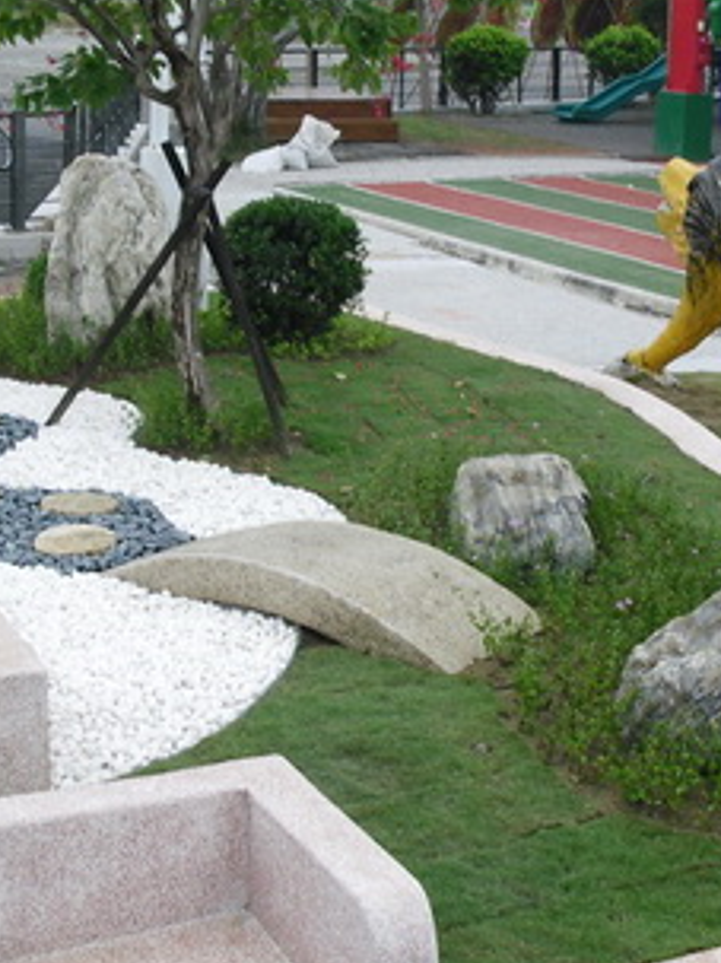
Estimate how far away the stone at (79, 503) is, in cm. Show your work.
Edge pixels: (40, 504), (119, 504)
Actual size: about 31.7 cm
Apparent size = 119 - 40 = 79 px
Focal length: about 1980 px
Depth = focal length * actual size / apparent size = 1980 * 31.7 / 79 = 794.5 cm
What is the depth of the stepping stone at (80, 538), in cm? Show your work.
Edge pixels: (33, 542), (116, 539)
Actual size: about 31.1 cm
Apparent size = sqrt((116 - 33)^2 + (542 - 539)^2) = 83 px
Depth = focal length * actual size / apparent size = 1980 * 31.1 / 83 = 741.9 cm
